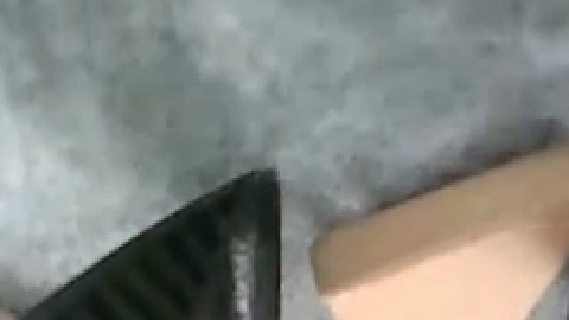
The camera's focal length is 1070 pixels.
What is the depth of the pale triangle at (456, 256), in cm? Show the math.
Physical size: about 1.8 cm
Opposite edges: (388, 209), (533, 308)
Apparent size = sqrt((533 - 388)^2 + (308 - 209)^2) = 176 px
Depth = focal length * physical size / apparent size = 1070 * 1.8 / 176 = 10.9 cm
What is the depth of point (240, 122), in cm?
11.3
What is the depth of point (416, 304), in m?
0.111
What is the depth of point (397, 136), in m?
0.113
